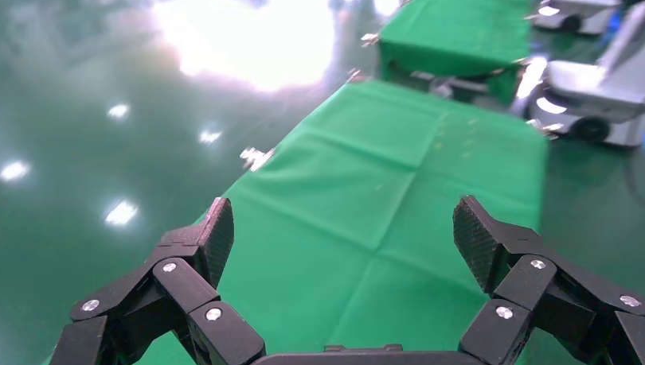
does the spot at pixel <635, 48> exceed 3 meters in distance from the camera
[A] No
[B] Yes

A

Say which is nearer to the lens: the spot at pixel <597, 196> or the spot at pixel <412, 251>.
[A] the spot at pixel <412, 251>
[B] the spot at pixel <597, 196>

A

Is the spot at pixel <642, 267> less than 2.6 meters away from where the picture was taken?
[A] Yes
[B] No

A

What's the range from the camera to the spot at pixel <262, 320>?
[A] 0.52 meters
[B] 0.92 meters

A

